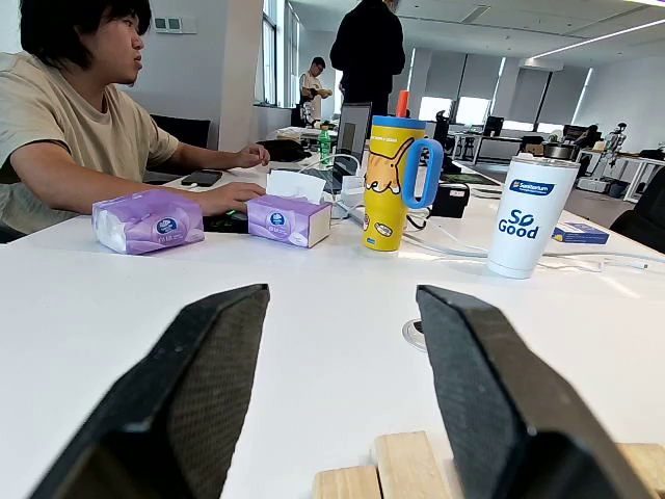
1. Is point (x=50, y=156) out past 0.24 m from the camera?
Yes
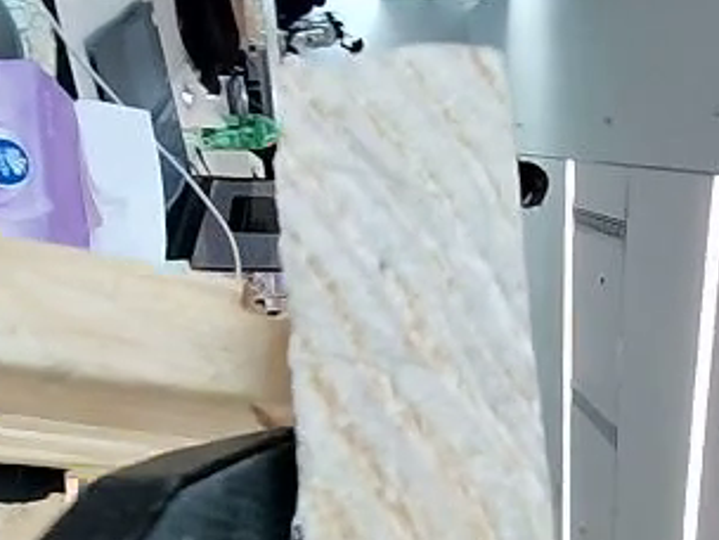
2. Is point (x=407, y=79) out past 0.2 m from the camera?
No
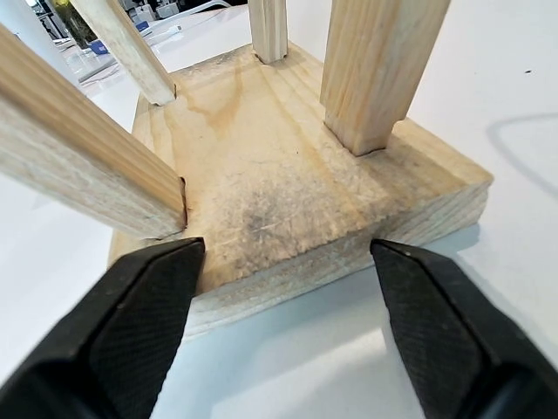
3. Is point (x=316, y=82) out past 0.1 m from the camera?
Yes
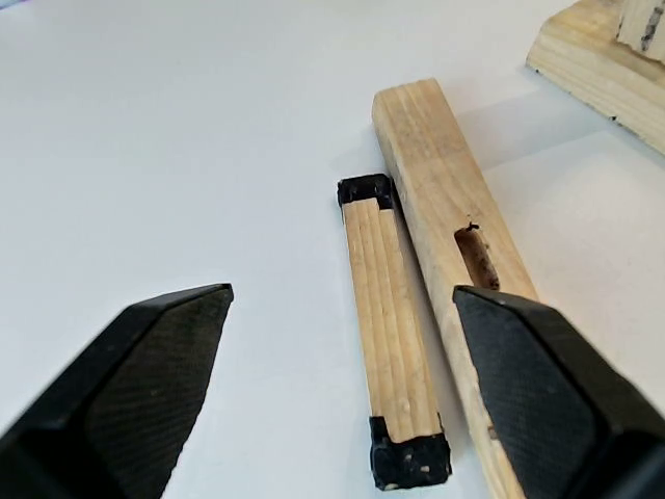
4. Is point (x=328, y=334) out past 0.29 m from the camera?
No
